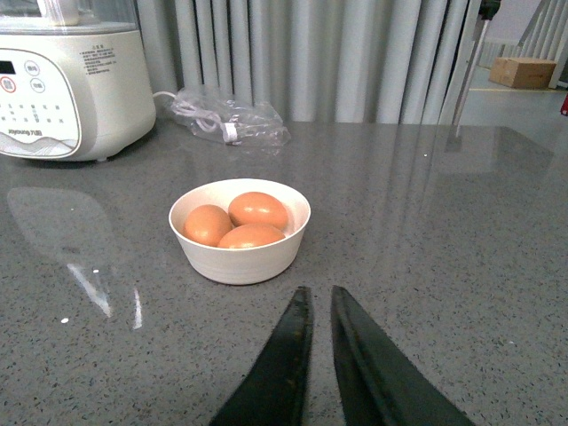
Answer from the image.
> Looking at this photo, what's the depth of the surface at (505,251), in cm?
Roughly 33.4 cm.
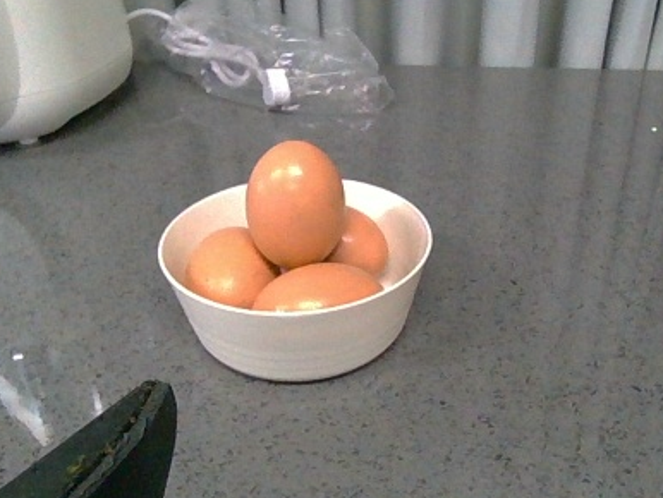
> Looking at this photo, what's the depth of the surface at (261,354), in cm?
Roughly 27.4 cm.
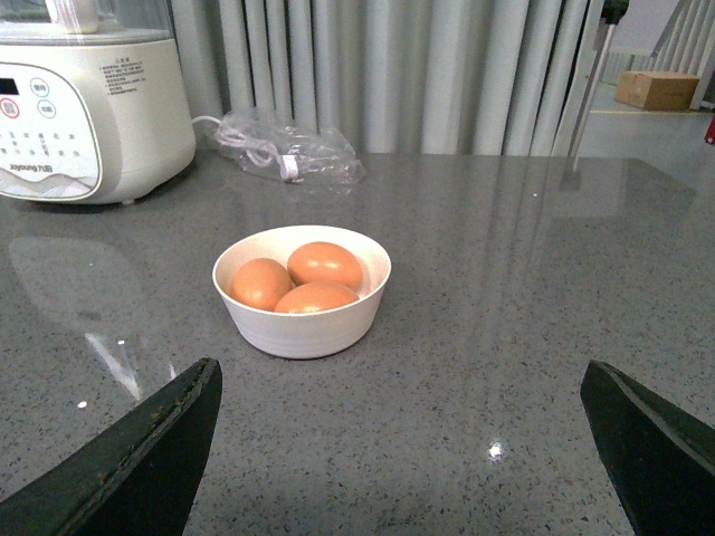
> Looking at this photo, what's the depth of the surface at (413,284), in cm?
Roughly 36.9 cm.
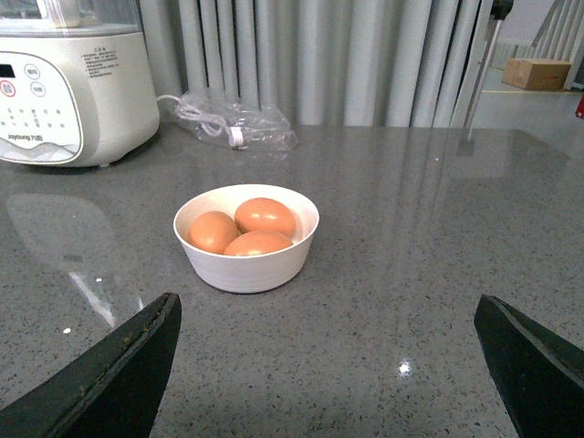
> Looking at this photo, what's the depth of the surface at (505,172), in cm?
Roughly 51.3 cm.
